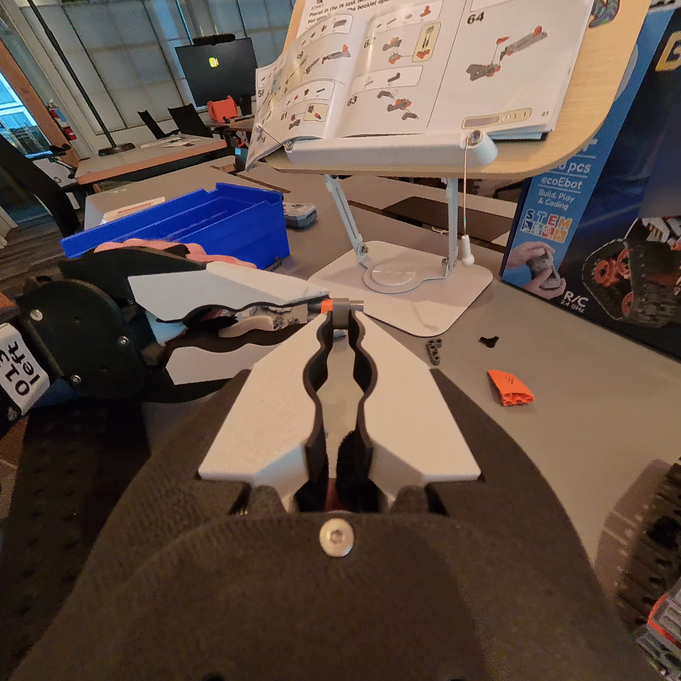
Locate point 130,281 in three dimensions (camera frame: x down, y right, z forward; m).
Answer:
(-0.030, -0.107, 0.146)

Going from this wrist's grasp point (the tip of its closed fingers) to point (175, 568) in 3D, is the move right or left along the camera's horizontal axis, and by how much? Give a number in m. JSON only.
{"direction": "left", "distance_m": 0.027}

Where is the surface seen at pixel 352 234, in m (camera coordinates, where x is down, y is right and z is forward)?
(-0.156, 0.018, 0.420)

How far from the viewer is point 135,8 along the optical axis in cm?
484.3

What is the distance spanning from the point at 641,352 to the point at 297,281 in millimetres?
325

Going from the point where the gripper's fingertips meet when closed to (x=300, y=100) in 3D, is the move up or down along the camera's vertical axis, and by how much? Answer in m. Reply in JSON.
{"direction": "up", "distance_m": 0.236}

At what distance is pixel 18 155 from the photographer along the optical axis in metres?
1.559

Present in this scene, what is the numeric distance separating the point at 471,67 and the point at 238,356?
28.8 centimetres

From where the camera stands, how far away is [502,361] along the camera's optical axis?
0.282 metres

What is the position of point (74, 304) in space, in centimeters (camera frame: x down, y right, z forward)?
(-1.8, -13.7, 14.7)

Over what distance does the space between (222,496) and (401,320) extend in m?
0.306

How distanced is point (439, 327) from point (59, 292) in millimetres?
311

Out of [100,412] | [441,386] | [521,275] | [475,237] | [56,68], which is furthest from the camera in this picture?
[56,68]

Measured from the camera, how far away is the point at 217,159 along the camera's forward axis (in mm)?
1587

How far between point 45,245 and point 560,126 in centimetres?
501.7

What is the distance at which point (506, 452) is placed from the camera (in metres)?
0.068

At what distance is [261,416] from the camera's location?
0.252 feet

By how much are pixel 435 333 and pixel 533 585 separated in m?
0.288

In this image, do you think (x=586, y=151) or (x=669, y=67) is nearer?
(x=669, y=67)

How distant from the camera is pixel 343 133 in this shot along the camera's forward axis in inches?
10.97

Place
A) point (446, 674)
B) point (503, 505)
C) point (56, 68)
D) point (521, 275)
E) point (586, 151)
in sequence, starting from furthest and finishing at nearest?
point (56, 68)
point (521, 275)
point (586, 151)
point (503, 505)
point (446, 674)

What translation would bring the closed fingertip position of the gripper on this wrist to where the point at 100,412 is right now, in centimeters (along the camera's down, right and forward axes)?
(8.6, -23.7, 12.9)

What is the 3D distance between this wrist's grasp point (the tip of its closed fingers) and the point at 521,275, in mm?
297

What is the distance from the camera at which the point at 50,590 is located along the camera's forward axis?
179mm

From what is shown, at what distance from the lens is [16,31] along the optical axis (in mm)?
4005

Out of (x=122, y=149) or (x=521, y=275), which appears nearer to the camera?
(x=521, y=275)
